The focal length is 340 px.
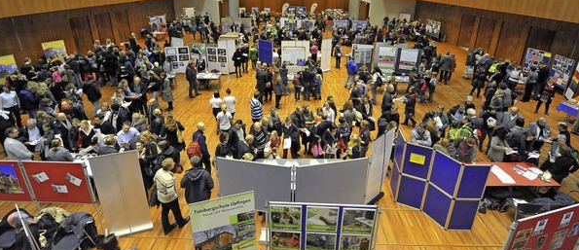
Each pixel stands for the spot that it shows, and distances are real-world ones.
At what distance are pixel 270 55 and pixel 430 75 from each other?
747 cm

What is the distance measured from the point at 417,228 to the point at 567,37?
1289 centimetres

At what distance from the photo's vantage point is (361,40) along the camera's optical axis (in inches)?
773

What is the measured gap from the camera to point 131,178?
5.82 meters

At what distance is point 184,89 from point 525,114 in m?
13.5

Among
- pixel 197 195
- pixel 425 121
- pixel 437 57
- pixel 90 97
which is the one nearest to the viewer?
pixel 197 195

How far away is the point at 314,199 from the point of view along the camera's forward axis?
6165mm

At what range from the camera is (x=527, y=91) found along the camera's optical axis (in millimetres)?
13215

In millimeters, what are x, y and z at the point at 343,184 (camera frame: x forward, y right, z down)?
(6212, 982, 1089)

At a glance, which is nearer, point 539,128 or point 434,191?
point 434,191

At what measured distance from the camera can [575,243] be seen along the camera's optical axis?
16.9 ft

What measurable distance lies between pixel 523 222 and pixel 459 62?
58.0 feet

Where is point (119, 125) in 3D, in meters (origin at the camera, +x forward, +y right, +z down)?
(8.99, -4.51, 0.03)

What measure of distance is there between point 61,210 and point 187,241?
2275mm

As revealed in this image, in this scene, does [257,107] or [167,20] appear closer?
[257,107]

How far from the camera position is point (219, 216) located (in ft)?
15.1

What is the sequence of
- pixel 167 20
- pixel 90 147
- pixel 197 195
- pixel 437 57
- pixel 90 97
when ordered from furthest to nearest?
pixel 167 20 → pixel 437 57 → pixel 90 97 → pixel 90 147 → pixel 197 195

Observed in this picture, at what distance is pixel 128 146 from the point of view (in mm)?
7282

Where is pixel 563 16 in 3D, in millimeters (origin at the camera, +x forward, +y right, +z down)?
(11960, 9692, -3849)

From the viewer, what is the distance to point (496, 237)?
21.2 ft

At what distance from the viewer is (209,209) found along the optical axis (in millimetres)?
4504

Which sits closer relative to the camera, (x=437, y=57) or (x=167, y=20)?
(x=437, y=57)

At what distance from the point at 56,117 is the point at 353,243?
7.57m
